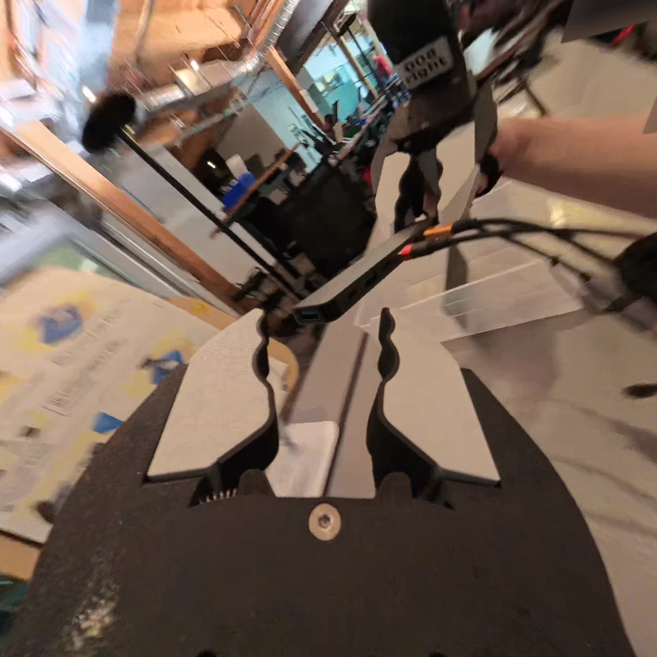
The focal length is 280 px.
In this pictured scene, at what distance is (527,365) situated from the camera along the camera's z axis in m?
0.331

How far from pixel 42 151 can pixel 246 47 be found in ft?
15.144

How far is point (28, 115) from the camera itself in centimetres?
203.4

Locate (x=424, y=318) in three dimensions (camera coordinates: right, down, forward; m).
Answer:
(0.143, -0.015, 0.411)

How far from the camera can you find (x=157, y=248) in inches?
108.28

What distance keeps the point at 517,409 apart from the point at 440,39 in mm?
344

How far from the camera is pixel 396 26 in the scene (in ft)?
0.628

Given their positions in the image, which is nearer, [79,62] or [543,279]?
[543,279]

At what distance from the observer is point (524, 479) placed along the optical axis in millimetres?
60

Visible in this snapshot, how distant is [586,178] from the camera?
0.260 m

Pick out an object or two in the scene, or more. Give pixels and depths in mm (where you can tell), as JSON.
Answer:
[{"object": "hub", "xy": [355, 281], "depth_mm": 139}, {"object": "clear plastic box", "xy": [498, 295]}]

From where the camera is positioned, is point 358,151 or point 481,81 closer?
point 481,81

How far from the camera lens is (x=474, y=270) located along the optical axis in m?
0.504

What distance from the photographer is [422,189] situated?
25.1 cm

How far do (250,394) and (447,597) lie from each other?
6.0 centimetres

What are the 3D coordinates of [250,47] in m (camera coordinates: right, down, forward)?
(-1.401, -5.088, 4.983)

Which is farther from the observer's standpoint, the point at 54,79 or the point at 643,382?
the point at 54,79

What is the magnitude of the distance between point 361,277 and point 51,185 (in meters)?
3.776
